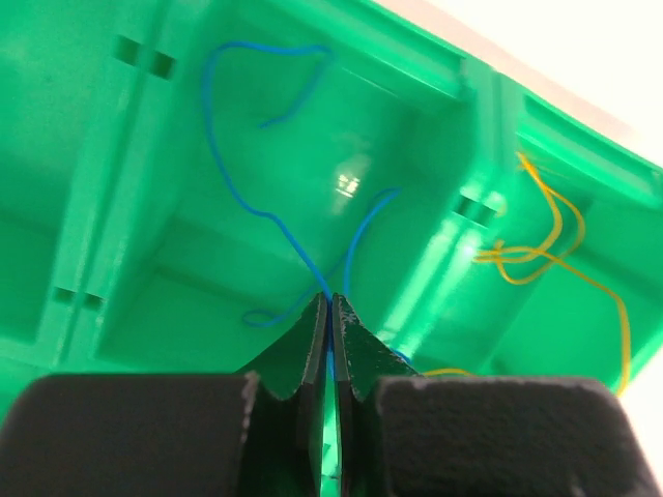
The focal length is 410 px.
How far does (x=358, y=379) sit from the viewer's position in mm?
73

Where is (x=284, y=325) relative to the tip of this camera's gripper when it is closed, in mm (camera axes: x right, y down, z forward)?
(-28, 24, 90)

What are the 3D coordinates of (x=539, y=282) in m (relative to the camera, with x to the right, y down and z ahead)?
(0.130, 0.017, 0.255)

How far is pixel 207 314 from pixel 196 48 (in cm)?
13.2

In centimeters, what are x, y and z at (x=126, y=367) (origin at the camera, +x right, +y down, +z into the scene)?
(-8.4, 4.5, 16.3)

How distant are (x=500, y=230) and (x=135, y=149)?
19.6 cm

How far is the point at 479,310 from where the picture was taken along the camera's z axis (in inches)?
10.21

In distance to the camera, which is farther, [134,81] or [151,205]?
[151,205]

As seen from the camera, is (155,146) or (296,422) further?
(155,146)

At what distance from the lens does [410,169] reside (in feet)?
0.662

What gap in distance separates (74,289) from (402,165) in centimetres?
15.9

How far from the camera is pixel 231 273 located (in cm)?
23.4

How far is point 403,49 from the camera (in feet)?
0.535

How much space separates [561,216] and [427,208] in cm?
12.2

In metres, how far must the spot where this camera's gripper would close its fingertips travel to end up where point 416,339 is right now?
0.045

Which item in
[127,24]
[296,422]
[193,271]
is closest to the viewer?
[296,422]

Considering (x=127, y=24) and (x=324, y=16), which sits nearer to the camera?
(x=127, y=24)

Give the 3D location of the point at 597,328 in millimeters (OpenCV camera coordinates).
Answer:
(137, 38, 209)

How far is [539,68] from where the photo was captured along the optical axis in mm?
206

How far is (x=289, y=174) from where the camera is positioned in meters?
0.214

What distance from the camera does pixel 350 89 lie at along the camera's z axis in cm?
19.9

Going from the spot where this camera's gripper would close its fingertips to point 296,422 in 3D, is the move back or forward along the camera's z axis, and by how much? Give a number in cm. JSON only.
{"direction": "back", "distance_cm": 10.3}

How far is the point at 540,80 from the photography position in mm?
208

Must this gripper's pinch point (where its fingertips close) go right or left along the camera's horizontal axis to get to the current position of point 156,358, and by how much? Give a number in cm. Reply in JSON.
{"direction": "left", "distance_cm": 7.4}

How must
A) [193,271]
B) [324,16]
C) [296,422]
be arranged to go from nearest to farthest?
[296,422]
[324,16]
[193,271]

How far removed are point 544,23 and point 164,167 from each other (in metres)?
0.191

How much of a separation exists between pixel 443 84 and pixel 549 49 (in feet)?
0.269
